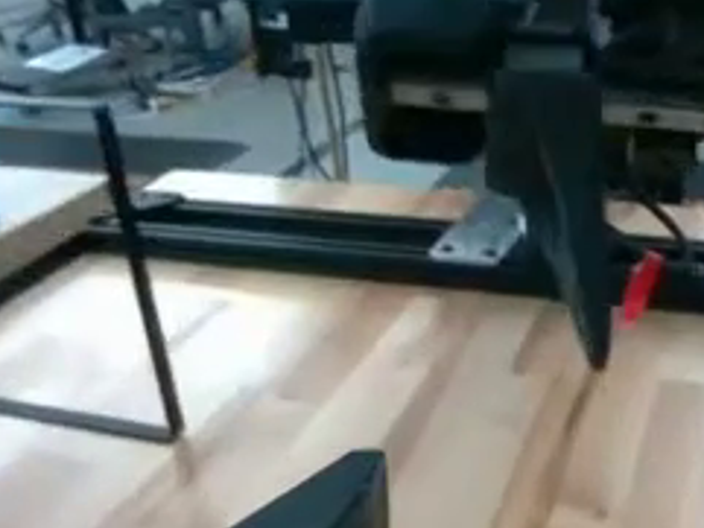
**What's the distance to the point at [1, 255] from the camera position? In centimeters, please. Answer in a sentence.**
The distance from the camera to the point at [1, 255] is 40.5 cm.

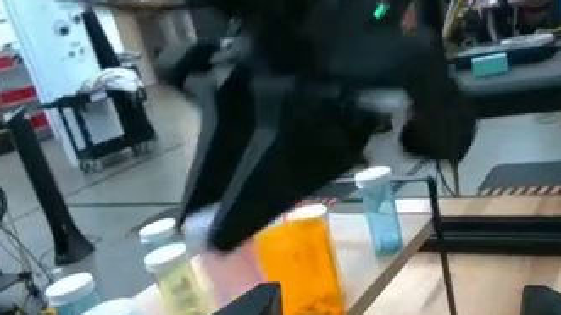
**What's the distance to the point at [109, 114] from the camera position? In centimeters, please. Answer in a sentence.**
The distance from the camera to the point at [109, 114] is 566.6 cm.

